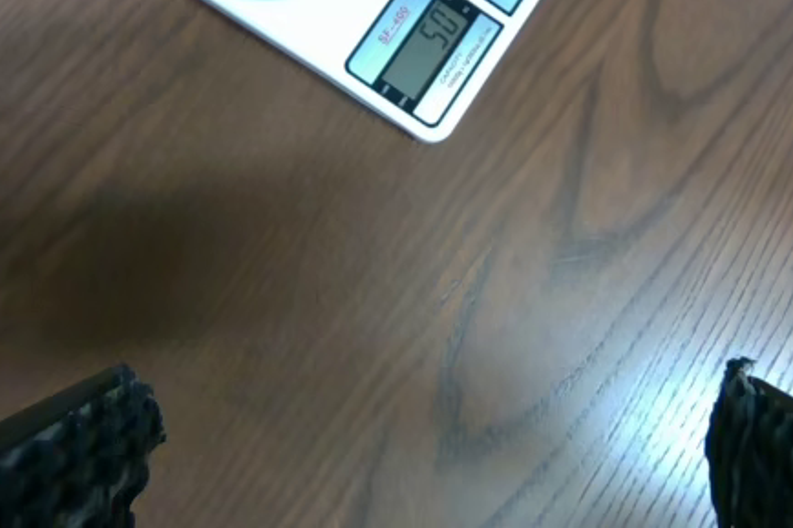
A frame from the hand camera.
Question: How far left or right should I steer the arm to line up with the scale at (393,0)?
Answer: To line the gripper up with the scale, it needs to move 22 mm left.

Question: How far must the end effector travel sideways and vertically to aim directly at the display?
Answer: The lateral and vertical move bringing the gripper in line with the display is 1 mm right and 16 mm up.

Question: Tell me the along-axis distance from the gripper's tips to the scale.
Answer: In the gripper's forward direction, the gap from the tips to the scale measures 243 mm.

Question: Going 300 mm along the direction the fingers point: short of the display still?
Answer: No

